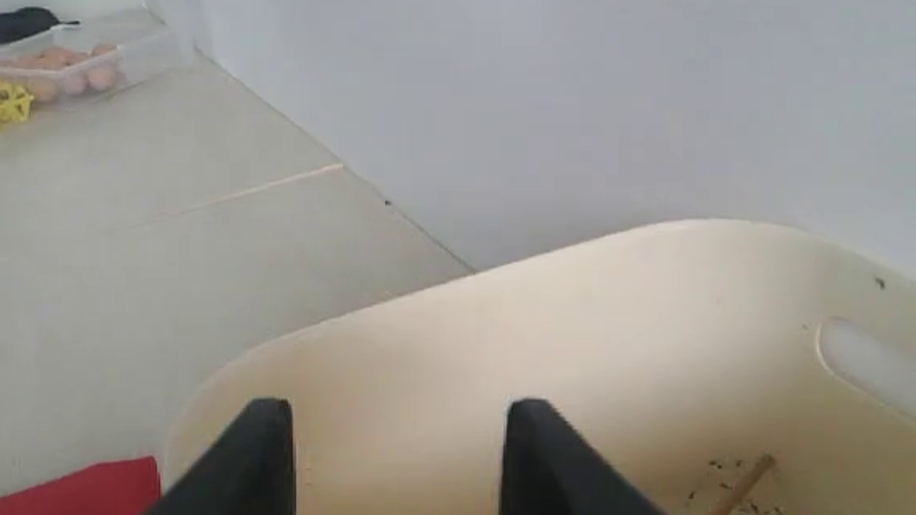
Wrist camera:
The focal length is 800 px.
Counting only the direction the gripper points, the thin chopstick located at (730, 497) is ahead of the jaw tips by 188 mm.
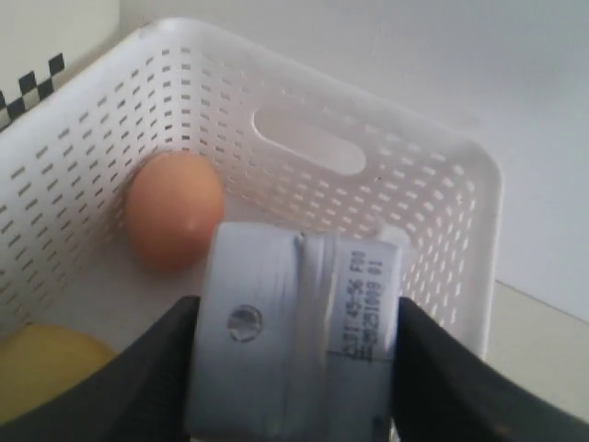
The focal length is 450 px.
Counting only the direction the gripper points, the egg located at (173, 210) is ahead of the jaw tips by 77 mm.
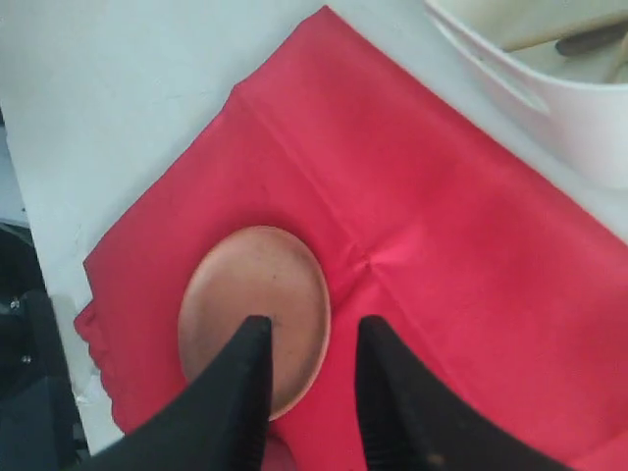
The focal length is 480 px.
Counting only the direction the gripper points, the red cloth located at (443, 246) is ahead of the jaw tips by 191 mm.
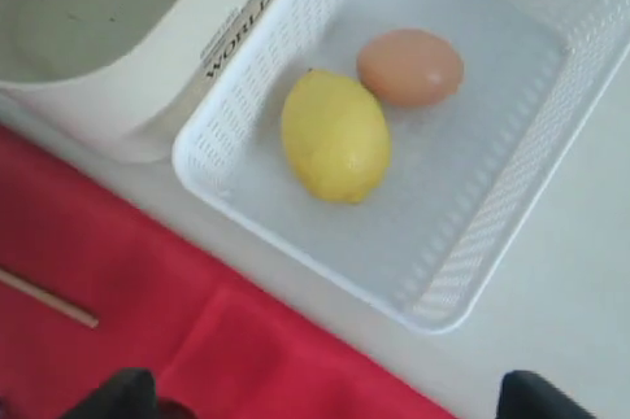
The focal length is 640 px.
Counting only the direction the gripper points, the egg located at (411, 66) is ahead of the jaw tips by 244 mm.
